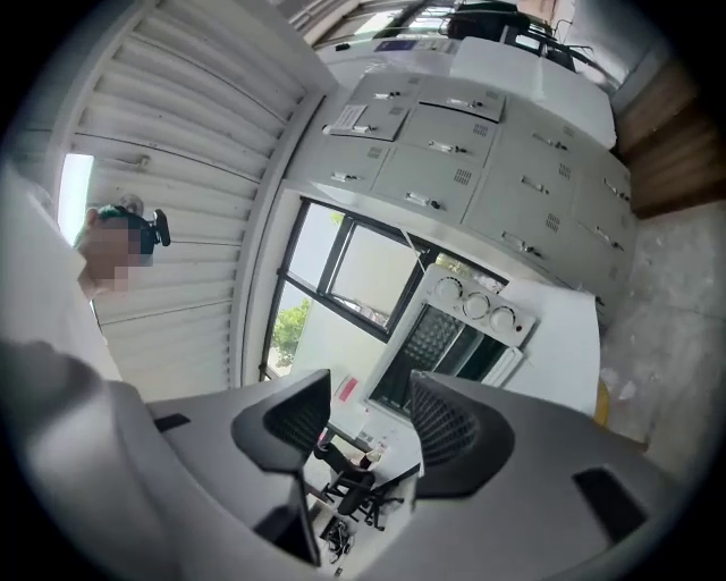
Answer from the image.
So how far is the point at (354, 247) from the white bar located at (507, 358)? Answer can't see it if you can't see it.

5.4ft

